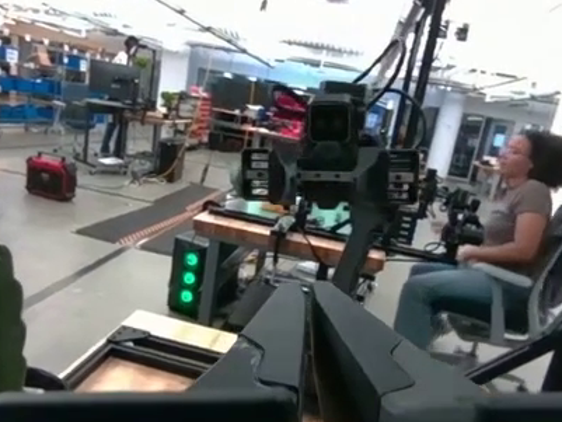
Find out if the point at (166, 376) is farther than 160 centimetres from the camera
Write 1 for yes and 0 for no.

0

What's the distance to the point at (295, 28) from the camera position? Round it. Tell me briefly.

Maybe 524 centimetres.

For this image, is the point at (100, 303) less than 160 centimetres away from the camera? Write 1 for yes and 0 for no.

0

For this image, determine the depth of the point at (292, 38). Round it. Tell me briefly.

About 527 centimetres from the camera.

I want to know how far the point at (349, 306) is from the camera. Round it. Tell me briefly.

Roughly 9 centimetres.

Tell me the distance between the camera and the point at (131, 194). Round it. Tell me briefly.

That's 491 centimetres.

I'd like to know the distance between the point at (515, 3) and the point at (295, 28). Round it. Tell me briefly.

Approximately 230 centimetres.

